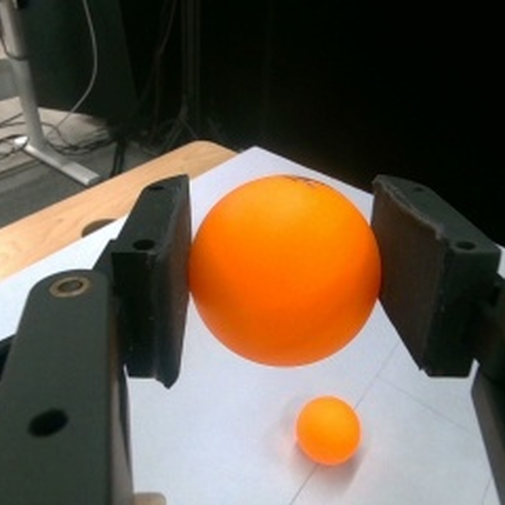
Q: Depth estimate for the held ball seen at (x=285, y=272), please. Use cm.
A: 9.0 centimeters.
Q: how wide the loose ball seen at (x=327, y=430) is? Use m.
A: 0.039 meters.
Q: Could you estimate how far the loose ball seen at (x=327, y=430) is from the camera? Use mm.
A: 271 millimeters.
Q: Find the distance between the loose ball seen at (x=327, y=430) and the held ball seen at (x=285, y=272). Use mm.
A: 211 millimeters.
